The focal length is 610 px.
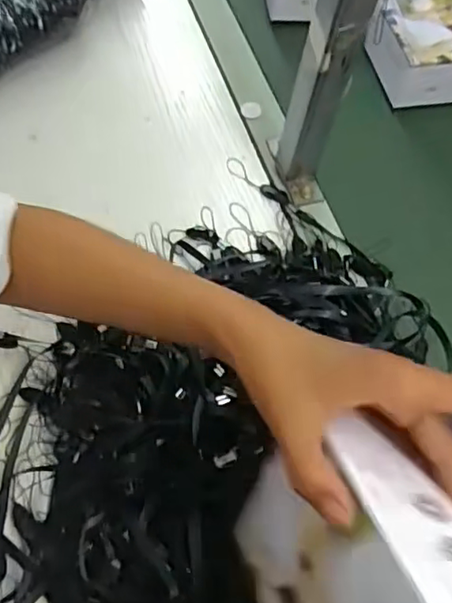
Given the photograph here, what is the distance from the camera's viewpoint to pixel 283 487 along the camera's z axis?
1.024 feet

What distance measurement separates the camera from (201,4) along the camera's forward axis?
699mm

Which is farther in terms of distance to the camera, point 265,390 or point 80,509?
point 80,509

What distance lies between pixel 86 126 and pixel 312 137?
0.768ft

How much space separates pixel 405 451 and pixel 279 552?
80mm

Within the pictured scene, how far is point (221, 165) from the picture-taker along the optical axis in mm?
580

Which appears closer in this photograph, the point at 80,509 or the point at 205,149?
the point at 80,509

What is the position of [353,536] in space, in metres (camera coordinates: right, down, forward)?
(0.052, 0.095, 0.251)

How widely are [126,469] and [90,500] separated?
0.100ft

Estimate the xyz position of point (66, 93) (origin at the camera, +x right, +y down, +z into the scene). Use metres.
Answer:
(-0.162, -0.212, 0.605)

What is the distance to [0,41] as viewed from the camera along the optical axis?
581 mm

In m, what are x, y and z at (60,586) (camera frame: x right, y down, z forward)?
(-0.106, 0.181, 0.382)

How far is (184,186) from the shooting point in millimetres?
572

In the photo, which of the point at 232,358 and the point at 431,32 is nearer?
the point at 232,358

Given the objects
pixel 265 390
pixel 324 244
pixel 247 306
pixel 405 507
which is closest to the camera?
pixel 405 507

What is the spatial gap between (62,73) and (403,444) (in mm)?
502

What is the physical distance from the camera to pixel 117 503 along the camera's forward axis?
1.286ft

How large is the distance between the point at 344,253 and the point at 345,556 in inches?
12.64

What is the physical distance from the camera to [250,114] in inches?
24.10

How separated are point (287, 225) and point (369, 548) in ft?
1.141

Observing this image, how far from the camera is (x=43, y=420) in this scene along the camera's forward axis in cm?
45.2

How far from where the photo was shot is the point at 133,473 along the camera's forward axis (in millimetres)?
403

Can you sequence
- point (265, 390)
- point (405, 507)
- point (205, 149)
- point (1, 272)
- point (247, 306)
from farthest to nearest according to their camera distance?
point (205, 149)
point (1, 272)
point (247, 306)
point (265, 390)
point (405, 507)
